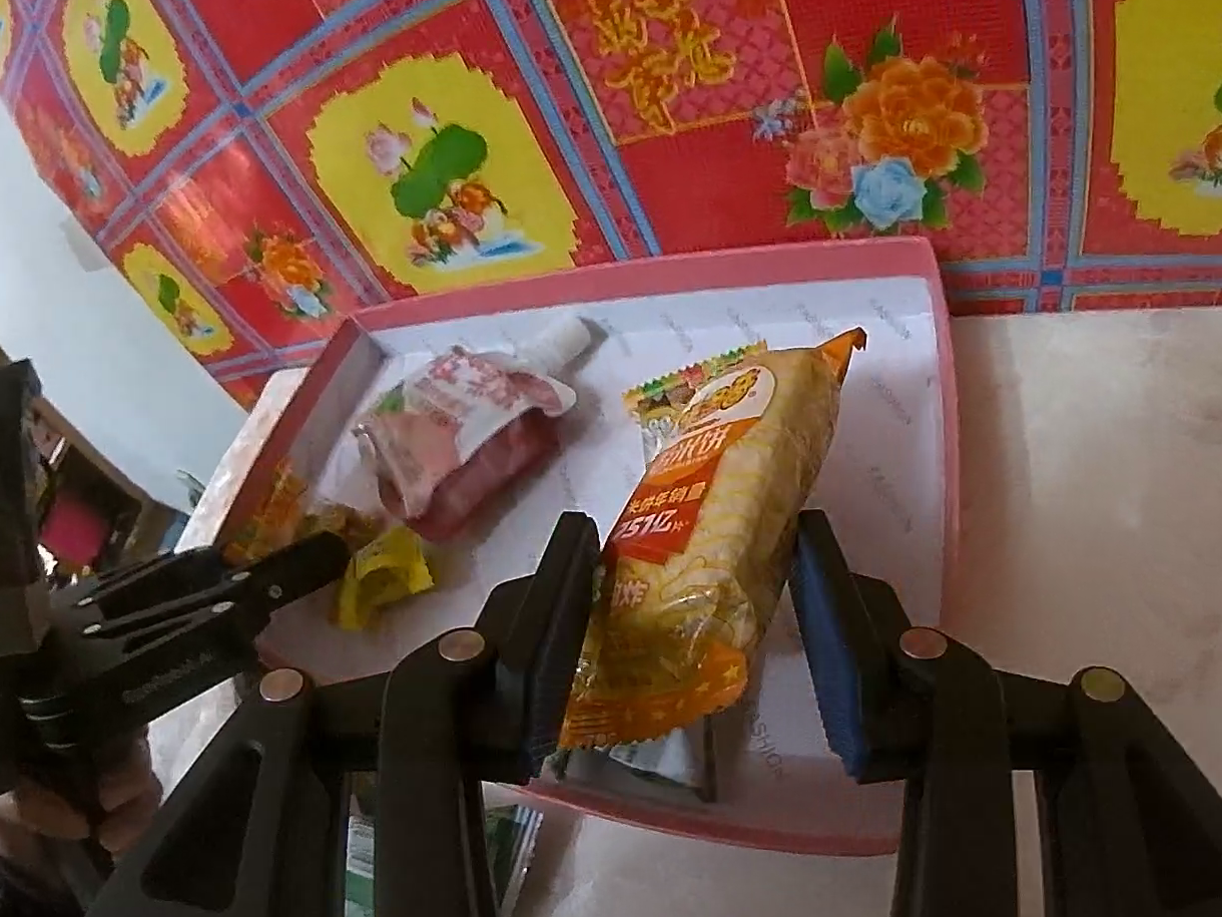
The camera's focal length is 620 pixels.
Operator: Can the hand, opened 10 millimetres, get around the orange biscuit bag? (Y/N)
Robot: N
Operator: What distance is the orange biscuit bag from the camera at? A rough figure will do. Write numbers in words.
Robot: one hundred eight millimetres
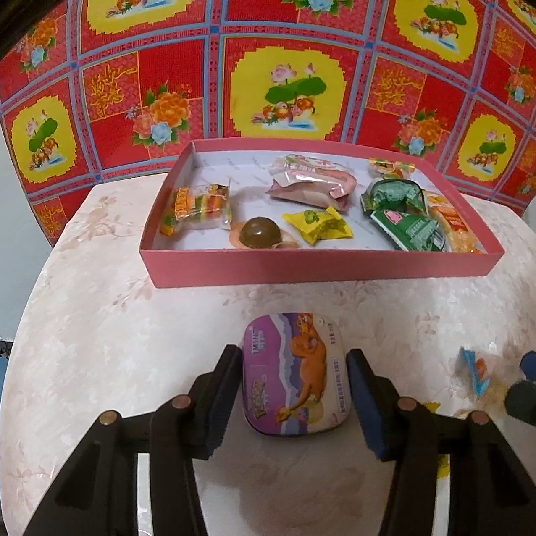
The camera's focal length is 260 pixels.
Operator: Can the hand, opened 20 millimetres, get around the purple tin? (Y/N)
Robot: N
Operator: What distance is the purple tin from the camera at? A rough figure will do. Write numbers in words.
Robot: one hundred seven millimetres
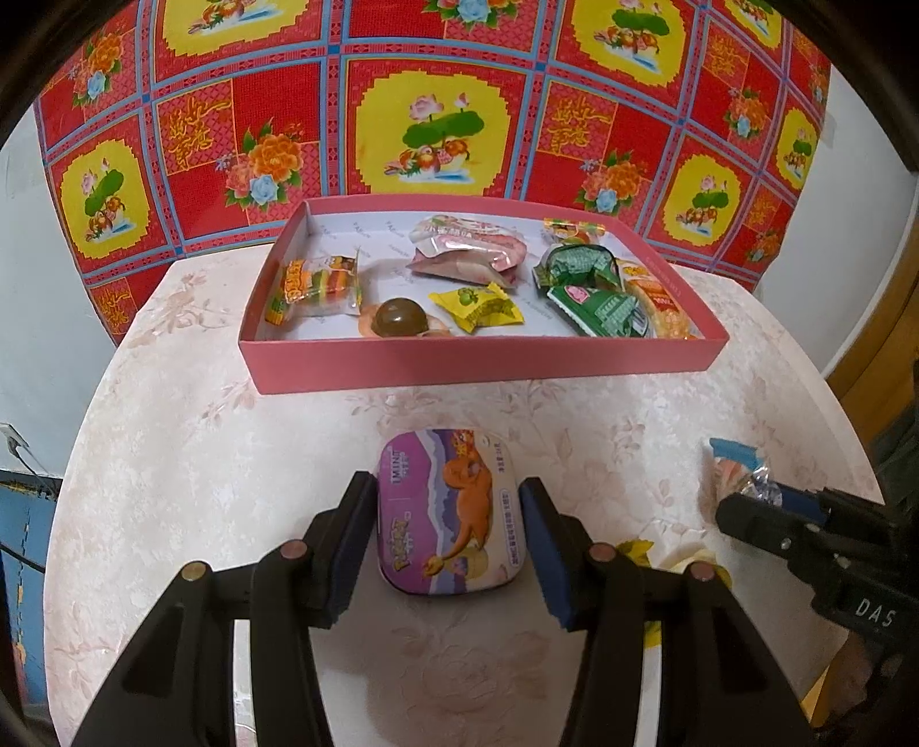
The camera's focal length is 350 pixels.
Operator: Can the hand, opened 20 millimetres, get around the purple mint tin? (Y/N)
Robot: N
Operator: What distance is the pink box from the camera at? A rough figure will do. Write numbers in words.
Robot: one hundred fifty-four millimetres
